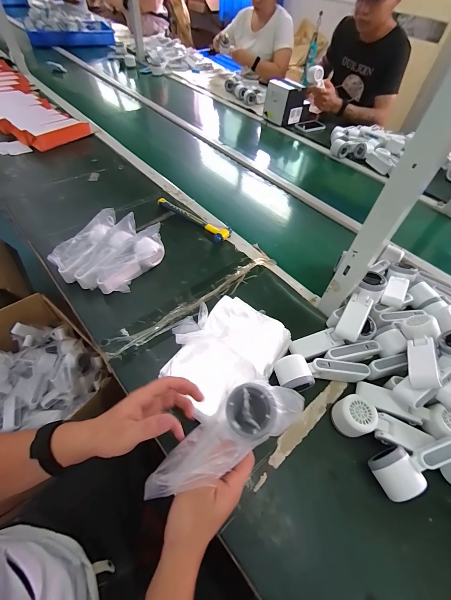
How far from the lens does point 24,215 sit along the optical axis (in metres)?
0.76

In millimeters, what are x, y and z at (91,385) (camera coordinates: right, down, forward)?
(-430, 274, 873)

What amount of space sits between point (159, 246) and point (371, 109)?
1289 mm

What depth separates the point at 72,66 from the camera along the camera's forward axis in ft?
5.24

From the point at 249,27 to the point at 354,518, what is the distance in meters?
2.13

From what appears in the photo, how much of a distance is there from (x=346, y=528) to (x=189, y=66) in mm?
2169

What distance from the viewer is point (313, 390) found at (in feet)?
1.62

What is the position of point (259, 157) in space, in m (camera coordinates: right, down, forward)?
(0.227, -0.947, 1.788)

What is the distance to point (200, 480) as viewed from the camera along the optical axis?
0.931 feet

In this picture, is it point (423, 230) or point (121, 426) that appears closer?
point (121, 426)

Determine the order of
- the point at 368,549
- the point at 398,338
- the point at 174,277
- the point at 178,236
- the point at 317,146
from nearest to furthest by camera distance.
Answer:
1. the point at 368,549
2. the point at 398,338
3. the point at 174,277
4. the point at 178,236
5. the point at 317,146

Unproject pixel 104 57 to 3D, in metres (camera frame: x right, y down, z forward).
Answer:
(-0.804, -1.609, 1.788)

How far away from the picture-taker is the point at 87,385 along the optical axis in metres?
0.87

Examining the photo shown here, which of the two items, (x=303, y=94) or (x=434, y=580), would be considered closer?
(x=434, y=580)

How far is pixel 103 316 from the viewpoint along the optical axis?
0.56 metres

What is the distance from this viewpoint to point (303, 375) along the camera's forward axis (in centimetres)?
45.4

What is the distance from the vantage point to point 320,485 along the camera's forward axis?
1.347 feet

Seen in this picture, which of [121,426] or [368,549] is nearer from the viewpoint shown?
[121,426]

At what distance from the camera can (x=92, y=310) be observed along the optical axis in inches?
22.57

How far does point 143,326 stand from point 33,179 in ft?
2.25

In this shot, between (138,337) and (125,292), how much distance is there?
123 millimetres

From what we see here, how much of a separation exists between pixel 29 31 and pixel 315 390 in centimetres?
268.3

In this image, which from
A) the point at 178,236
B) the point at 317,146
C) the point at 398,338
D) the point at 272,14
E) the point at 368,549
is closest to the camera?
the point at 368,549
